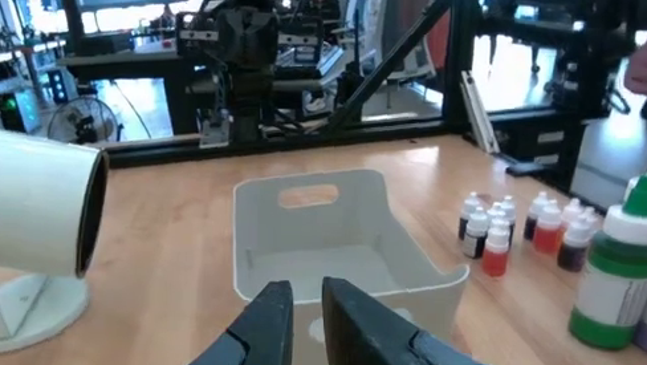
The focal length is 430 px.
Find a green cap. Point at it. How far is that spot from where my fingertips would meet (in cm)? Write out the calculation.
Where the fingertips would meet: pixel (303, 289), depth ≈ 11.0 cm
Green cap: pixel (638, 207), depth ≈ 24.9 cm
Ahead = object depth - fingertip depth = 24.9 - 11.0 = 13.9 cm
Right of the fingertips ≈ 20.9 cm
Down from the fingertips ≈ -2.3 cm
Total distance = √(ahead² + right² + down²) = √(13.9² + 20.9² + (-2.3)²) = 25.2 cm
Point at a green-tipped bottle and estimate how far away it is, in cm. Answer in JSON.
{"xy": [623, 258], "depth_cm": 25.6}
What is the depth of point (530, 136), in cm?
77.6
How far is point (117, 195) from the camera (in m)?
0.63
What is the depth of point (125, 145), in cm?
80.6
